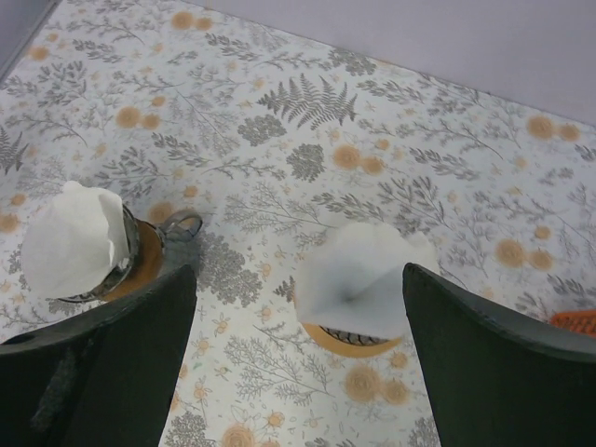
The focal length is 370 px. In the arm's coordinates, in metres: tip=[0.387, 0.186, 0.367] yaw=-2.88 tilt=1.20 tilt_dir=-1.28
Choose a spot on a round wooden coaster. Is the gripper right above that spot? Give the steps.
Round wooden coaster: at (143, 274)
Going straight down, the gripper lands at: (313, 310)
Error right in the image ~ -0.188 m
Error up in the image ~ 0.050 m
Image right, in the arm's axes = (cos(yaw), sin(yaw)) = (cos(-2.88), sin(-2.88)) = (-0.966, -0.259)
Image up, in the arm's axes = (-sin(yaw), cos(yaw)) = (0.259, -0.966)
Move = error right * image right + error up * image up = -0.188 * (-0.966, -0.259) + 0.050 * (0.259, -0.966) = (0.195, 0.000) m
Target = tip + move = (0.387, 0.186) + (0.195, 0.000) = (0.582, 0.186) m
Length of the move = sqrt(0.195**2 + 0.000**2) = 0.195 m
Lined up (within 0.02 m)? 0.195 >= 0.02, so no
